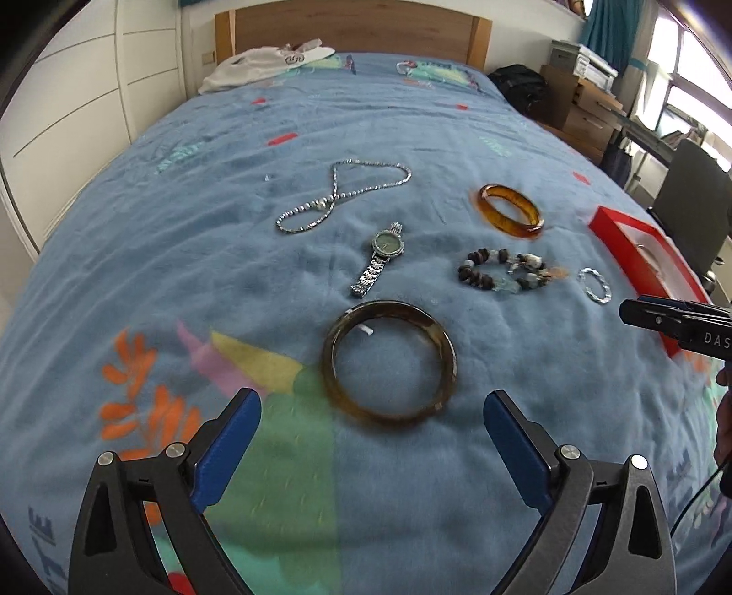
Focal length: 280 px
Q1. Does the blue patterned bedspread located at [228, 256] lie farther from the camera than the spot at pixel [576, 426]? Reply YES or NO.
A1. YES

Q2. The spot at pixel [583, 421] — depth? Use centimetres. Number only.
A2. 13.7

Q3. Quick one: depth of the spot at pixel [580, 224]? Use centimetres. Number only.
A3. 26.6

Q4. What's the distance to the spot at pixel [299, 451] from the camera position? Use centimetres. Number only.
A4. 12.4

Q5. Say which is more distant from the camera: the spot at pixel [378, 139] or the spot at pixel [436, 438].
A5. spot at pixel [378, 139]

